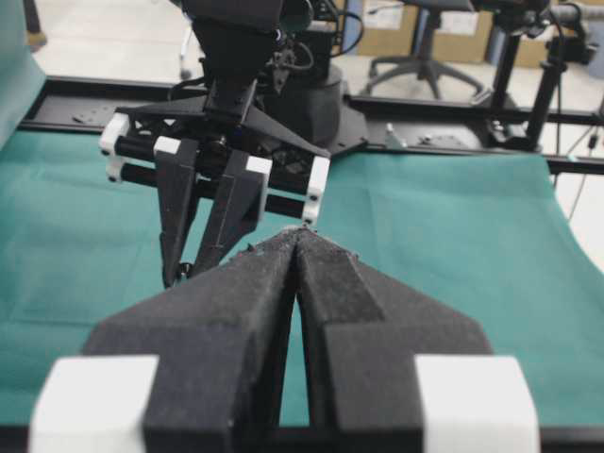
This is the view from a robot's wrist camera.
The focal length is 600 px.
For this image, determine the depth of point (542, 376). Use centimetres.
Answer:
45.0
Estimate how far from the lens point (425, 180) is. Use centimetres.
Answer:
66.3
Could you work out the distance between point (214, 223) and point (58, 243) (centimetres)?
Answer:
28.9
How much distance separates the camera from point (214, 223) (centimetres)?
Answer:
30.4
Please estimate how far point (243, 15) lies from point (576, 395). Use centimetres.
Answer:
35.5
